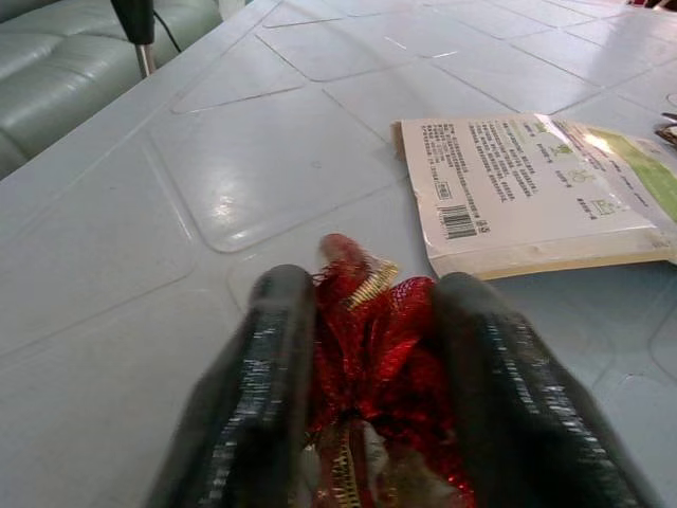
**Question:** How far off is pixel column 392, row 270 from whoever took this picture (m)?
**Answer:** Its depth is about 0.111 m.

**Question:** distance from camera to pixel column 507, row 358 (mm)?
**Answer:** It's roughly 67 mm from the lens.

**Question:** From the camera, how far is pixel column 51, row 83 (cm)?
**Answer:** That's 91.0 cm.

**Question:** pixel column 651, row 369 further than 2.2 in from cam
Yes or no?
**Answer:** Yes

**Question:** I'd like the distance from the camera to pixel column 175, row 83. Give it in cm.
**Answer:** 26.4 cm from the camera.

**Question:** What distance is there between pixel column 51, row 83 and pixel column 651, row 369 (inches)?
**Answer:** Best guess: 44.4 in.

